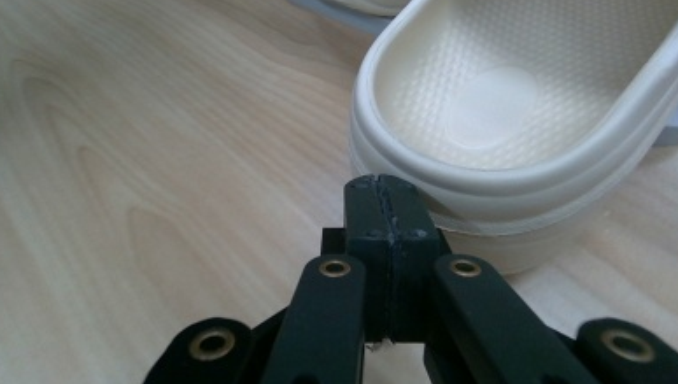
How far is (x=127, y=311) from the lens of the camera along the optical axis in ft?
0.52

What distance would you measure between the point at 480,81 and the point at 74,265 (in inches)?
7.71

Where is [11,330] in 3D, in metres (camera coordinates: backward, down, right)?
(-0.164, 0.059, -0.139)

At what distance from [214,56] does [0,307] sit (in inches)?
6.38

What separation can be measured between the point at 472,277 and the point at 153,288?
14.1 centimetres

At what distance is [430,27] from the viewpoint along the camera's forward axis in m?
0.15

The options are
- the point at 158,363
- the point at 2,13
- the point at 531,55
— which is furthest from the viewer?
the point at 2,13

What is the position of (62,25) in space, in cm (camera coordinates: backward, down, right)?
(-27.4, -12.0, -19.9)

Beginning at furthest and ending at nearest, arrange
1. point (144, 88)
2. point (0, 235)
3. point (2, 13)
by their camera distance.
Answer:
point (2, 13) → point (144, 88) → point (0, 235)

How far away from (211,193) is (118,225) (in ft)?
0.15

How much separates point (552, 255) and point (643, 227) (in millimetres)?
38

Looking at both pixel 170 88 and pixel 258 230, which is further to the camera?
pixel 170 88

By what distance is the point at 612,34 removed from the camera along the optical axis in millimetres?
129

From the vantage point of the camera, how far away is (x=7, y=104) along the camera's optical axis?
0.24 meters

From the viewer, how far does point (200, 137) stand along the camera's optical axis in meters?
0.20

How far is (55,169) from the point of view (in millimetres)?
206

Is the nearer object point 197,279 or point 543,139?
point 543,139

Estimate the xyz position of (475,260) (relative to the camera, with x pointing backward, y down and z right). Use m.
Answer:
(-0.073, 0.013, 0.027)

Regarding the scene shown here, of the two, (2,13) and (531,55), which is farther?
(2,13)

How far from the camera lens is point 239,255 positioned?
162mm

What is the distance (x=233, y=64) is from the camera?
0.728 feet

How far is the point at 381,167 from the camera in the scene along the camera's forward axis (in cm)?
10.9
